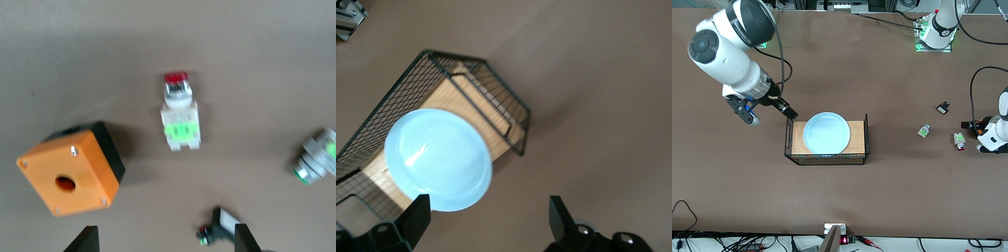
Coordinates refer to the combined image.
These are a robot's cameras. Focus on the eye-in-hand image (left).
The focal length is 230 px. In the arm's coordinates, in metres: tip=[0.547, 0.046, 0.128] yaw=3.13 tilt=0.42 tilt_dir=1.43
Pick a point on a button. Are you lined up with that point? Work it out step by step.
Button: pixel (180, 116)
Spot straight below the gripper: (178, 150)
Error right in the picture ≈ 0.004 m
Error up in the picture ≈ 0.044 m
Picture right, in the arm's axes = (cos(yaw), sin(yaw)) = (cos(3.13), sin(3.13)) = (-1.000, 0.012)
Picture up, in the arm's axes = (-sin(yaw), cos(yaw)) = (-0.012, -1.000)
Move = error right × picture right + error up × picture up = 0.004 × (-1.000, 0.012) + 0.044 × (-0.012, -1.000) = (-0.005, -0.044) m
Target = tip + move = (0.547, 0.046) + (-0.005, -0.044) = (0.542, 0.002) m
Length of the move = √((-0.005)² + (-0.044)²) = 0.044 m
Lined up (within 0.02 m)? 0.044 ≥ 0.02, so no
